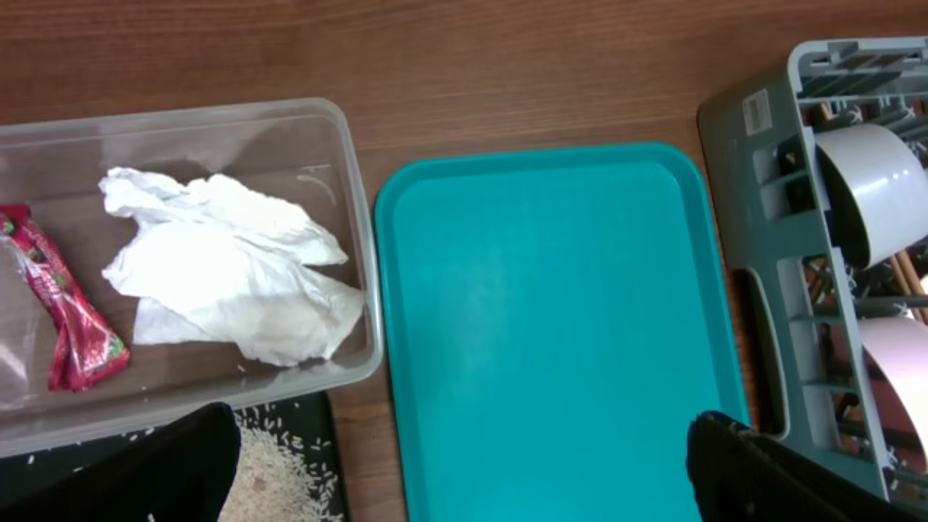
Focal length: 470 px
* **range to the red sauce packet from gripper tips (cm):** 35.7
